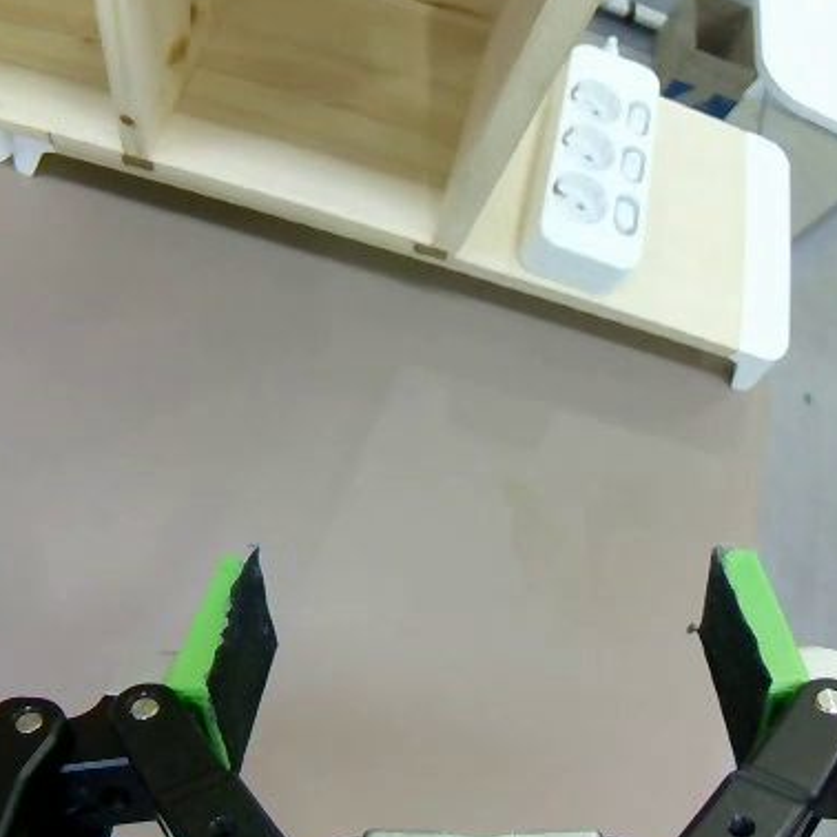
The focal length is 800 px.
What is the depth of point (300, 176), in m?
0.472
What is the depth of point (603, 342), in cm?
57.0
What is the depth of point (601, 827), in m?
0.447
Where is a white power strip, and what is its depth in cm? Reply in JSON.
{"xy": [585, 235], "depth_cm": 48.5}
